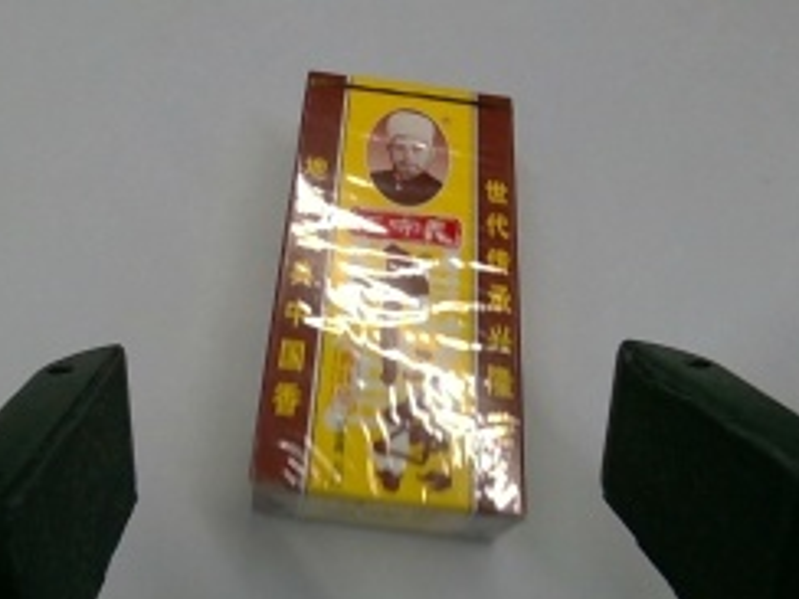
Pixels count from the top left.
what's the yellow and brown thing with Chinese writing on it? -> It's a packaged box with a shiny clear plastic wrap.
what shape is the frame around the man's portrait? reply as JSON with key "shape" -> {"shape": "oval"}
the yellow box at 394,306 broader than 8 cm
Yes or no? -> no
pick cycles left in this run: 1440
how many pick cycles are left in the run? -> 1440 pick cycles
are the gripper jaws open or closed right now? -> The jaws are open, with a wide gap between them.
